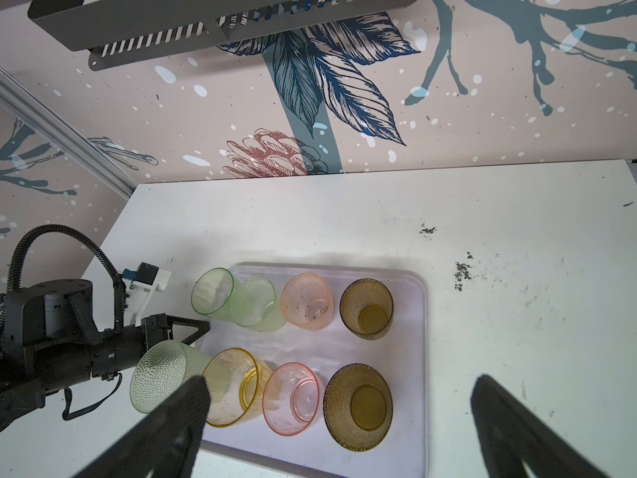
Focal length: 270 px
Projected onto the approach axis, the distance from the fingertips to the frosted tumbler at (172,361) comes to 179 millimeters.
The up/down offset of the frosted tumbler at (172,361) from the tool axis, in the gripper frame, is 203 millimeters down.
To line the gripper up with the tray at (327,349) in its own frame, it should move 18 millimeters to the left and 252 millimeters down.
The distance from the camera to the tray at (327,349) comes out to 420 millimeters.
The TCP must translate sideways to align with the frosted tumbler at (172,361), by 212 millimeters to the left.
